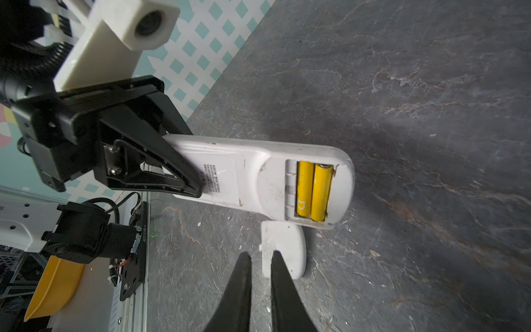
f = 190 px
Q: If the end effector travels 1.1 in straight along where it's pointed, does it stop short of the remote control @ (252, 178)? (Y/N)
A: Y
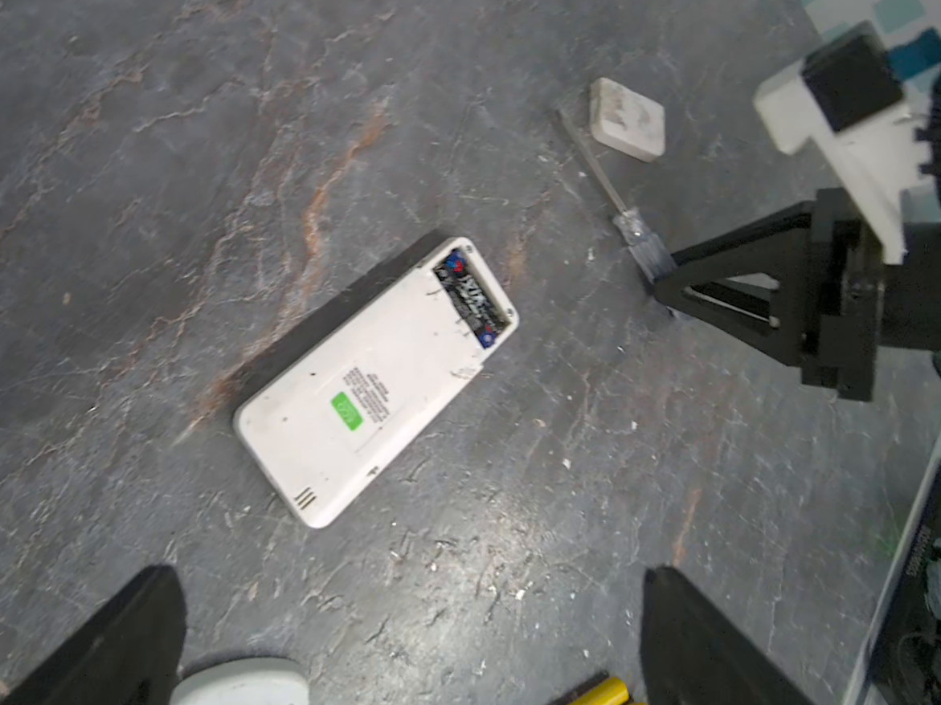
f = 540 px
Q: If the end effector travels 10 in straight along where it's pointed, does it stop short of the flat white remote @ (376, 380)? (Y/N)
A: N
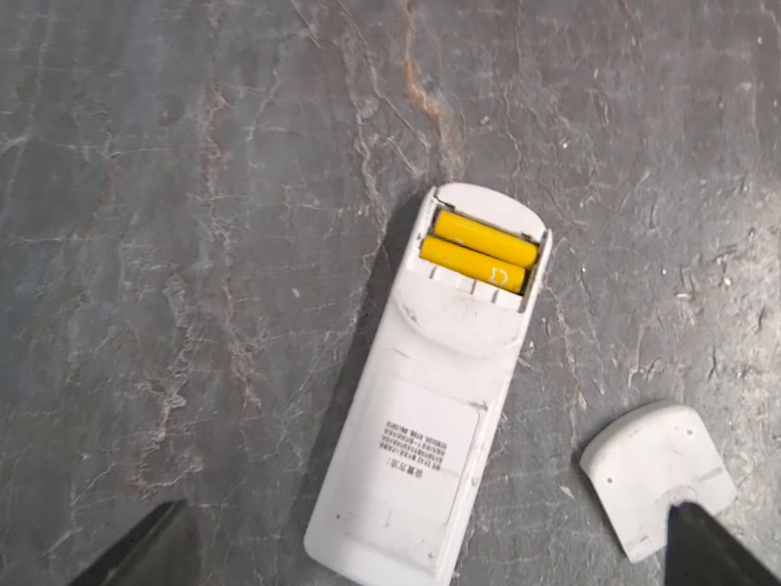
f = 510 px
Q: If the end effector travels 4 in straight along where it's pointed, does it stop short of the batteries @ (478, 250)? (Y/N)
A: Y
